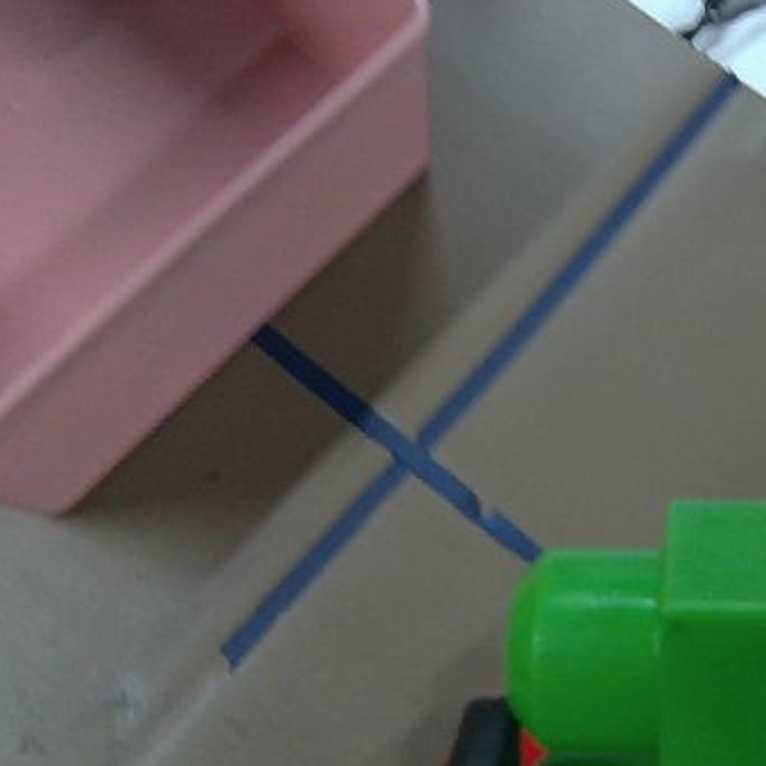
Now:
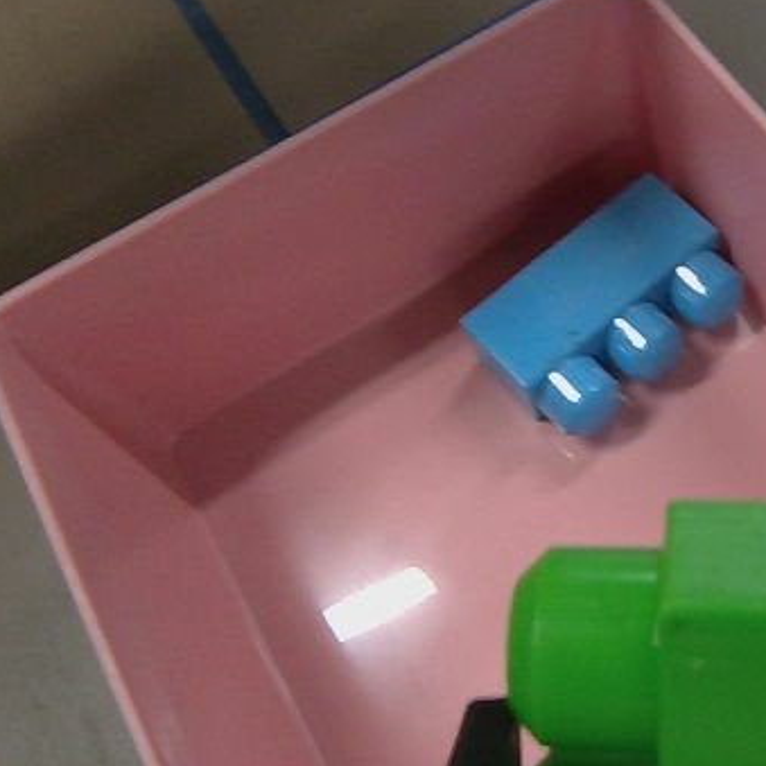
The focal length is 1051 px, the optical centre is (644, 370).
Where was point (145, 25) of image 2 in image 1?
out of view
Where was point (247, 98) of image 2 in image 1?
out of view
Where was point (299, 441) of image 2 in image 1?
out of view
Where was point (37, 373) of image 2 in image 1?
out of view
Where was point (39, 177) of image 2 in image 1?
out of view
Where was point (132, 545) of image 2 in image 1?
out of view
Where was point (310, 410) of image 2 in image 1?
out of view
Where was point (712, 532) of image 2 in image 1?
moved
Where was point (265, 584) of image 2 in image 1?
out of view
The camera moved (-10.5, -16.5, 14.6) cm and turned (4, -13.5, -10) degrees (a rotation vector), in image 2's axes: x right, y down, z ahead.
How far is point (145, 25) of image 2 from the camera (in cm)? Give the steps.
In image 1: out of view, so can't triangulate
Depth ~ 50.5 cm
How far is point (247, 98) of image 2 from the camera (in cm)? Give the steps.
In image 1: out of view, so can't triangulate
Depth ~ 48.2 cm
